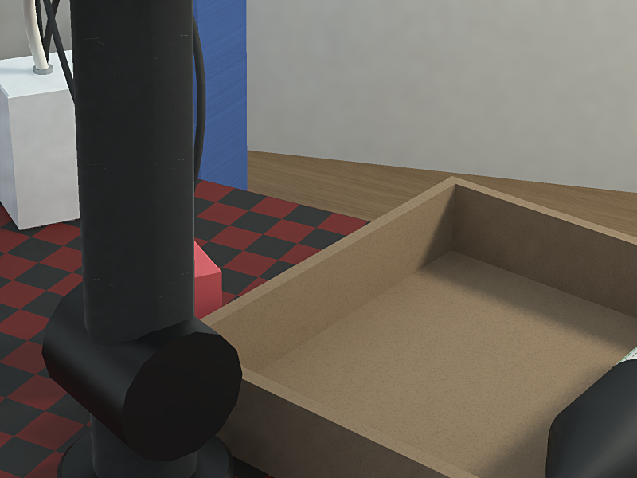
the point at [497, 282] depth (from camera) = 1.33 m
the point at [138, 151] depth (from camera) = 0.87 m
the point at [494, 218] depth (from camera) = 1.34 m
the point at [105, 252] depth (from camera) = 0.90 m
the point at [220, 119] depth (from camera) = 3.27 m
the point at [491, 70] depth (from camera) = 3.48 m
depth reading for the point at [303, 379] = 1.18 m
